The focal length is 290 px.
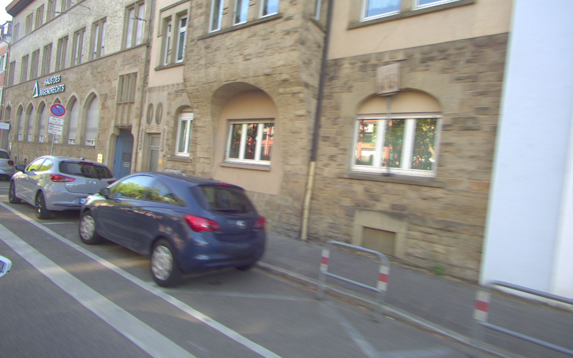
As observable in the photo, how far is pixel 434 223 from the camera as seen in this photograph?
19.9ft

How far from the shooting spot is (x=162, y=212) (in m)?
4.03

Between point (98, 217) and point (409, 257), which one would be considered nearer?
point (98, 217)

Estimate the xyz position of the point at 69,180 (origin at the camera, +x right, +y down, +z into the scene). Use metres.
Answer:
(-5.10, -0.15, 6.89)

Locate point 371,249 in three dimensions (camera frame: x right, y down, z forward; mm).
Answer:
(1952, 1411, 6890)

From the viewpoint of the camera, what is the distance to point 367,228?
695 cm

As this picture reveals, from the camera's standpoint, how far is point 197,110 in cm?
980

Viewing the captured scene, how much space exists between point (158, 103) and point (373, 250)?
34.1 ft

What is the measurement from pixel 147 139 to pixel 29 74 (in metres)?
18.2

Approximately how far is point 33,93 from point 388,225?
27082mm

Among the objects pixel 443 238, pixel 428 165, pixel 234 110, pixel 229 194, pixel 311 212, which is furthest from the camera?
pixel 234 110

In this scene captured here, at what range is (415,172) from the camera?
665 cm

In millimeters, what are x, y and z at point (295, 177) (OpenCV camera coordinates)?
(212, -237, 7879)

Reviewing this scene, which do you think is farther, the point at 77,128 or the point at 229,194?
the point at 77,128

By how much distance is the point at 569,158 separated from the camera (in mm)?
4883

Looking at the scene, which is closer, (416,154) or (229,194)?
(229,194)

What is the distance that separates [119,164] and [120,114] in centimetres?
249

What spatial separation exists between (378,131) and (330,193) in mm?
1866

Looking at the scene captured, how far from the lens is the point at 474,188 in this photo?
18.8 feet

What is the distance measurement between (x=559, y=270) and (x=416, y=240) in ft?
7.41

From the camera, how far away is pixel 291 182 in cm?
798

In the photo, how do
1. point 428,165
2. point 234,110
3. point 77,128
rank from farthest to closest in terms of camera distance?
point 77,128 → point 234,110 → point 428,165

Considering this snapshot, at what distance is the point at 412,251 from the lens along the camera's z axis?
6.28 m
